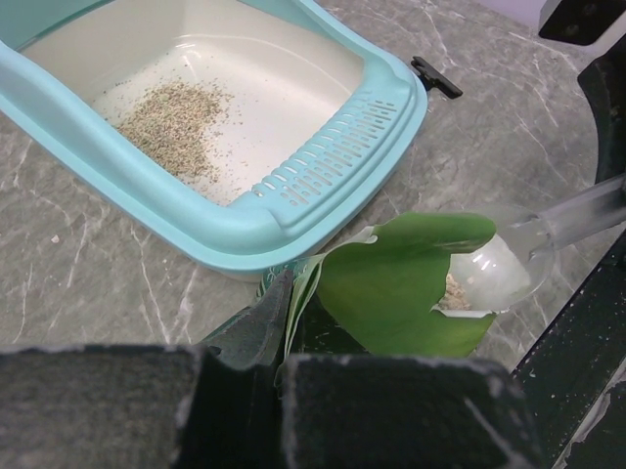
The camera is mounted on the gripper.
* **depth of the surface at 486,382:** 3.3 cm.
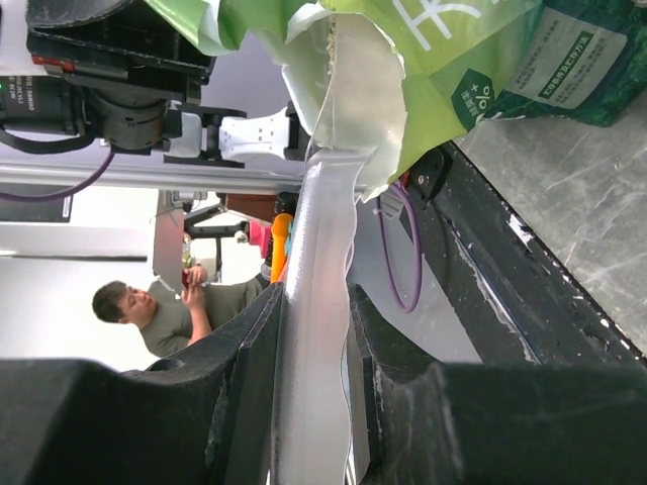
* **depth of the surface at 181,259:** 99.8 cm.
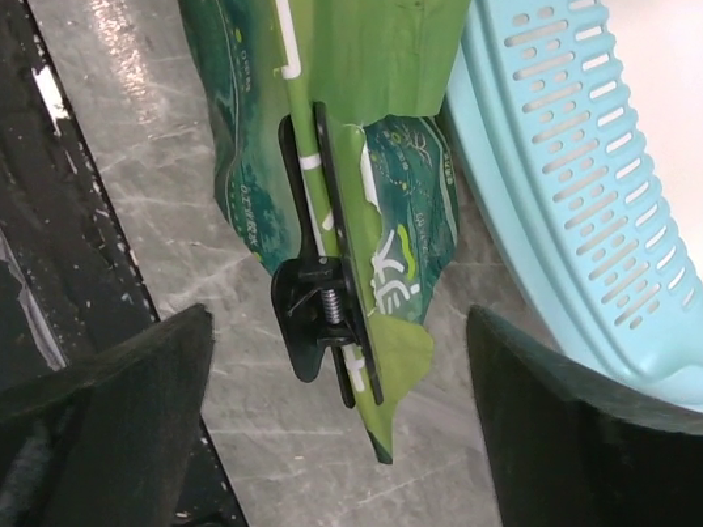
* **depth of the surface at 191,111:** 30.5 cm.
